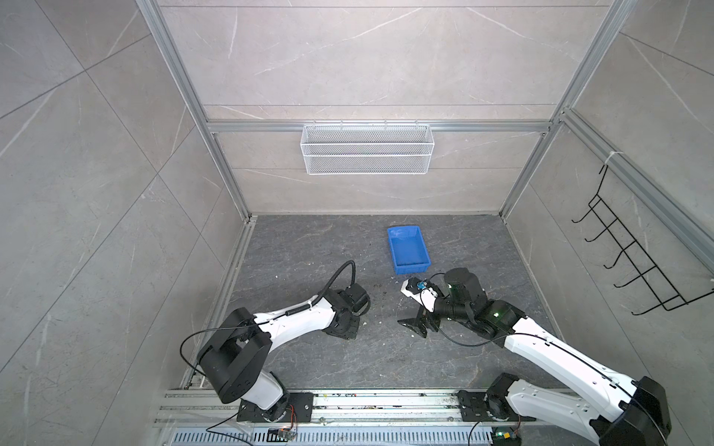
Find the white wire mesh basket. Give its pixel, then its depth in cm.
(407, 151), 90.5 cm
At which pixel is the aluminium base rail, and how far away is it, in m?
(315, 416), 0.731 m
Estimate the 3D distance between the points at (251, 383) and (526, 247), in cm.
111.8
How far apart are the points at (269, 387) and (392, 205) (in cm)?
87.4
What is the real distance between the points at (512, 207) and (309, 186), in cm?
90.8
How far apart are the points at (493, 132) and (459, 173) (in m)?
0.193
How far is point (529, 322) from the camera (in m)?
0.529
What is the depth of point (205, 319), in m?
0.971
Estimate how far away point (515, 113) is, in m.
0.926
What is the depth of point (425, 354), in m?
0.847
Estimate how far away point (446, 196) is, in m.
1.202
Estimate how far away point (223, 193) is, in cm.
109.2
